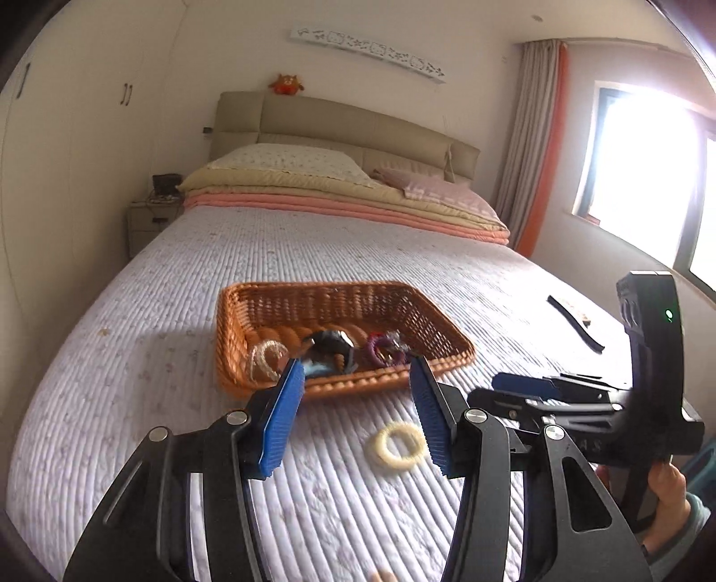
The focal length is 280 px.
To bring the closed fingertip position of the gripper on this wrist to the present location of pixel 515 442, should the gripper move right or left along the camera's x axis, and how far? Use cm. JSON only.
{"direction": "right", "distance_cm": 4.9}

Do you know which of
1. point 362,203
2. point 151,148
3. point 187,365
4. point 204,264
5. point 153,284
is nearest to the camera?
point 187,365

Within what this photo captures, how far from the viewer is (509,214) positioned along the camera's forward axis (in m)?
2.065

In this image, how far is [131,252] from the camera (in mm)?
1246

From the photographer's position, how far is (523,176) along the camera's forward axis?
1.832 meters

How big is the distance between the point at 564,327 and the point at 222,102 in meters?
1.943

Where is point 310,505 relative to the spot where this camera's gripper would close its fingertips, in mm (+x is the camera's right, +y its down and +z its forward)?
(-38, 133, 41)

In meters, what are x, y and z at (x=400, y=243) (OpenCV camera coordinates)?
(0.147, -0.182, 0.936)

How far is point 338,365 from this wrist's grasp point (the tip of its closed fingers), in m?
0.160

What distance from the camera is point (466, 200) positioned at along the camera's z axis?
1386 mm

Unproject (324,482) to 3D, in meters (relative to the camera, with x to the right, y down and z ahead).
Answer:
(-0.029, 0.158, 0.194)

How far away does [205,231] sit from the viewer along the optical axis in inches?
26.31

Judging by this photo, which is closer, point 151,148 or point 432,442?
point 432,442

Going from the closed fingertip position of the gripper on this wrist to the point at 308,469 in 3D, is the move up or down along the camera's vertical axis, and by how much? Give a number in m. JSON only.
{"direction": "down", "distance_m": 0.116}

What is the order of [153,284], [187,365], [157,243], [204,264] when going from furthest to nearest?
[157,243] → [204,264] → [153,284] → [187,365]

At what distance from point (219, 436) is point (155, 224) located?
5.531ft

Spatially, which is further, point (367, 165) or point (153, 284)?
point (367, 165)

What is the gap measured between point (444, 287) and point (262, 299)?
451 mm

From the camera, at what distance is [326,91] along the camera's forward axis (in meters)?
1.445

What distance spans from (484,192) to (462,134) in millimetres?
557

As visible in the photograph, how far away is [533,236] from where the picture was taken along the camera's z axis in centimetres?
187.2

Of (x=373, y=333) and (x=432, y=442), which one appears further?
(x=373, y=333)

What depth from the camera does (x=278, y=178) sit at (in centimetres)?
101.1

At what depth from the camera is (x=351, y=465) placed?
8.50 inches

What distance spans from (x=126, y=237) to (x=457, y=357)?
181.8cm

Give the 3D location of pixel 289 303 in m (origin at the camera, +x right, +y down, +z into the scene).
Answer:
(-0.091, 0.010, 0.362)

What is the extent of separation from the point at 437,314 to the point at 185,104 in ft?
6.457
